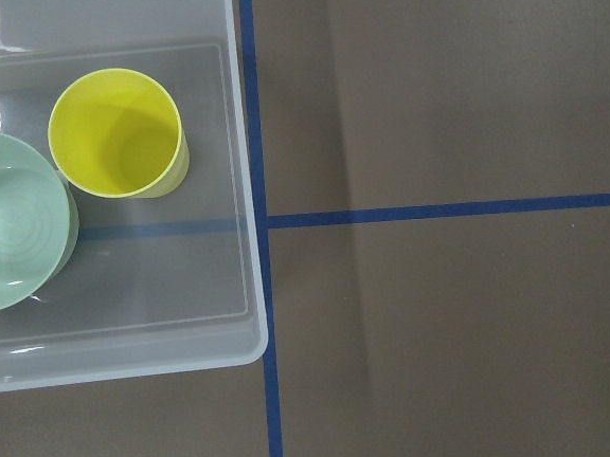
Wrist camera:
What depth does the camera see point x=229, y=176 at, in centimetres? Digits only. 37.4
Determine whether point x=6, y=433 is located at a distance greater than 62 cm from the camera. no
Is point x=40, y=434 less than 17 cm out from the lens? no
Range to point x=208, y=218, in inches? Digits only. 14.6
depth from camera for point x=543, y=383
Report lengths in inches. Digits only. 14.9
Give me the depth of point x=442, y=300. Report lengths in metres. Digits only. 0.378
